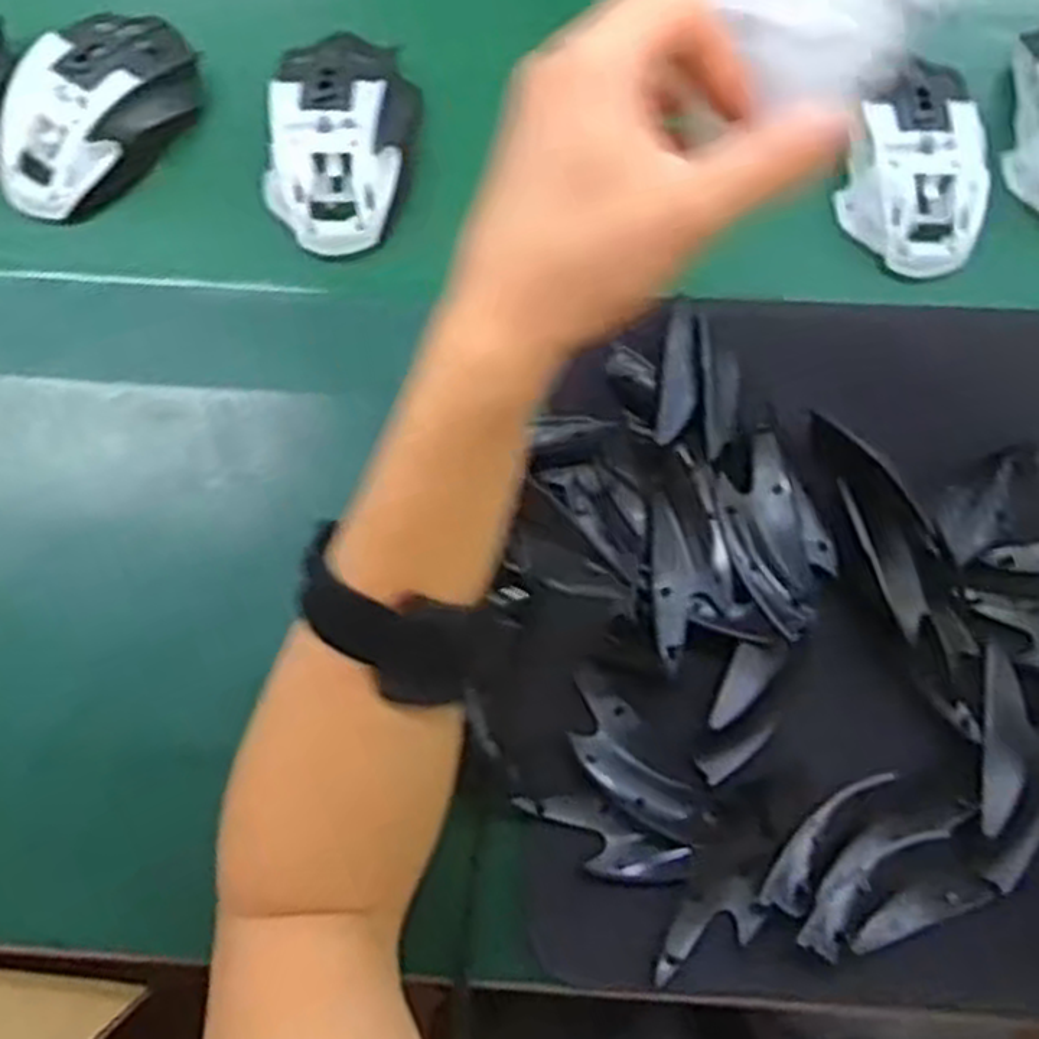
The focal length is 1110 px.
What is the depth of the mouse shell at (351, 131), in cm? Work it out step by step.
Opposite edges: (341, 32), (341, 259)
Actual span: about 10.8 cm
Apparent span = 259 - 32 = 227 px
Distance = focal length * actual span / apparent span = 1110 * 10.8 / 227 = 52.8 cm
